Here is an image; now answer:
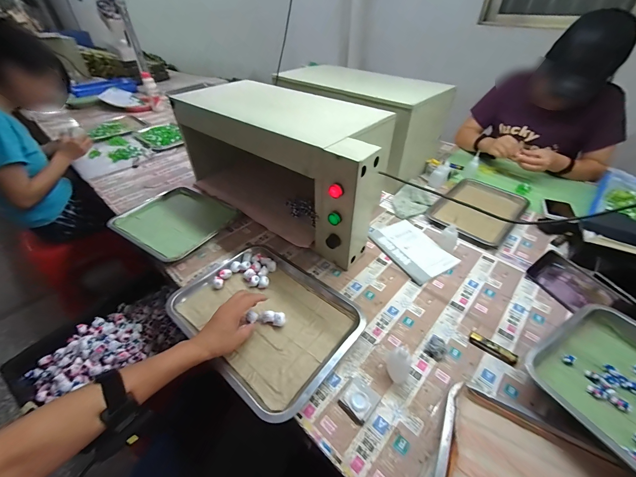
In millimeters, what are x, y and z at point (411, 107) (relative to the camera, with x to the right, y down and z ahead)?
(247, -344, 717)

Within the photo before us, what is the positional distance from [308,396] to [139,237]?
23.51 inches

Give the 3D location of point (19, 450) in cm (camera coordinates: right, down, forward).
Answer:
(-29.6, 20.9, 26.9)

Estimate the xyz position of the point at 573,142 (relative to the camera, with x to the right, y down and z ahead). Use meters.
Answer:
(0.837, -0.316, 0.892)

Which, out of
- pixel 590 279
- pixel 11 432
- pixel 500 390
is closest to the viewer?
pixel 11 432

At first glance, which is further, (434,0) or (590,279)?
(434,0)

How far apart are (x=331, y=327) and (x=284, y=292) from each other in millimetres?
127

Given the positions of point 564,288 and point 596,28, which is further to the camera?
point 596,28

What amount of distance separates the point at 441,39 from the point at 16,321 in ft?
9.53

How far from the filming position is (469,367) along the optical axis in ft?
1.58

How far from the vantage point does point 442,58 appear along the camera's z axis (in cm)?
187.0

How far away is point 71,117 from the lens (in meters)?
1.46

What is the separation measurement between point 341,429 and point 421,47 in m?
2.31

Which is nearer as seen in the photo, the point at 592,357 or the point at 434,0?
the point at 592,357

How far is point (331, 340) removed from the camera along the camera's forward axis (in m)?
0.51

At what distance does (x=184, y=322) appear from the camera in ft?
1.75

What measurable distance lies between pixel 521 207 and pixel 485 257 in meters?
0.27

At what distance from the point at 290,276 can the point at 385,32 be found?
82.77 inches

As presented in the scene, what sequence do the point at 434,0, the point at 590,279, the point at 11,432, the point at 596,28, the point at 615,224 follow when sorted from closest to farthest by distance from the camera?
the point at 11,432
the point at 590,279
the point at 615,224
the point at 596,28
the point at 434,0

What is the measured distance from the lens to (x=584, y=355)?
46.8 cm

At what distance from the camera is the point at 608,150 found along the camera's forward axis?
87.0cm

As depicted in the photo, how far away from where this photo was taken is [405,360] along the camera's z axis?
1.431 ft

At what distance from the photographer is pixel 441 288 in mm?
612
